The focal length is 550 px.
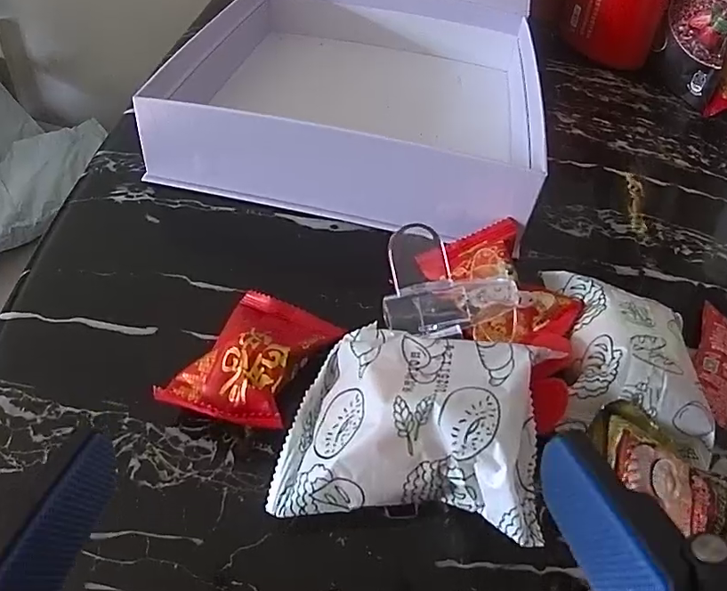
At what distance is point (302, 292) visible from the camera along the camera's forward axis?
268 millimetres

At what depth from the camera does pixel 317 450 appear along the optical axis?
18.7 centimetres

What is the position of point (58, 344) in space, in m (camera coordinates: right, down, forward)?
(-0.146, 0.025, 0.233)

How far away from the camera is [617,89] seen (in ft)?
1.48

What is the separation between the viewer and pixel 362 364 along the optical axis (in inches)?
7.88

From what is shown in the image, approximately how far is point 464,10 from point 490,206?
0.732ft

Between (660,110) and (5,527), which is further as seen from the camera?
(660,110)

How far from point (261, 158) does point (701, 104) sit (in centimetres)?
44.4

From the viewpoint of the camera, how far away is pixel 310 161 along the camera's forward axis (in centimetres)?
27.4

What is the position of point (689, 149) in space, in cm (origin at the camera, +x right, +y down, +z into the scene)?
(28.5, -12.3, 40.2)

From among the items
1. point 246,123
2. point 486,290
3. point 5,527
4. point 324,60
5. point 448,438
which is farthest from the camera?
point 324,60

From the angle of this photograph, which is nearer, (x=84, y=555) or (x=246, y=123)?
(x=84, y=555)

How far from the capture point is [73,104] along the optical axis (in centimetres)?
81.3

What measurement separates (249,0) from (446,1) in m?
0.16

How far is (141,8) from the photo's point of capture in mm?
677

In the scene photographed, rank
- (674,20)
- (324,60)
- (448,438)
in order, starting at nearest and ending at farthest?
(448,438) → (324,60) → (674,20)

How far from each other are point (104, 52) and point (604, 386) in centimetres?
84.4

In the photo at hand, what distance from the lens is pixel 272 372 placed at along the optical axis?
20.9cm

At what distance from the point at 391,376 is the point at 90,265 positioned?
17.7cm

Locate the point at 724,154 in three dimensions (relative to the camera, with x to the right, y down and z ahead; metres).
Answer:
(0.331, -0.123, 0.407)

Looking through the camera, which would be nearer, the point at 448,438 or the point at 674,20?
the point at 448,438

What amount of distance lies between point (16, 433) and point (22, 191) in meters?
0.53

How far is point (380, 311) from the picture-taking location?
0.26 meters
